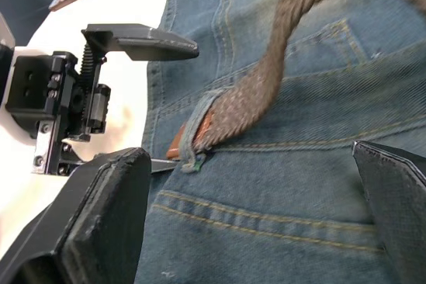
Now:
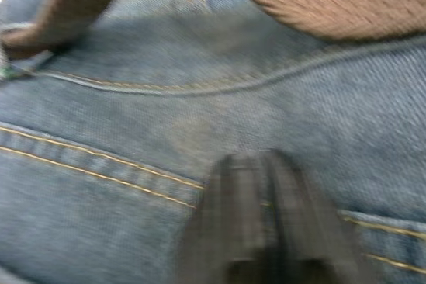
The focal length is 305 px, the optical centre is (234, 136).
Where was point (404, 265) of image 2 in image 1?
out of view
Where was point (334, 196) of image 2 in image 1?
out of view
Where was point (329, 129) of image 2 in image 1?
out of view
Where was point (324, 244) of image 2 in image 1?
out of view
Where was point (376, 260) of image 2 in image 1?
out of view
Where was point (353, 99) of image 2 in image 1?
out of view
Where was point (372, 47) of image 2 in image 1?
out of view
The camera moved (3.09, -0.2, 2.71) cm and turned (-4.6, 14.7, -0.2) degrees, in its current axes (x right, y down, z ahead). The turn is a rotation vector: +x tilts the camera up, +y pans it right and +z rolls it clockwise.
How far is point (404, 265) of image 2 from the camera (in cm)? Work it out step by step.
In image 1: out of view, so can't triangulate
Depth ≈ 7.1 cm
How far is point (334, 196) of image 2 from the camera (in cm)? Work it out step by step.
In image 1: out of view, so can't triangulate
Depth ≈ 8.2 cm
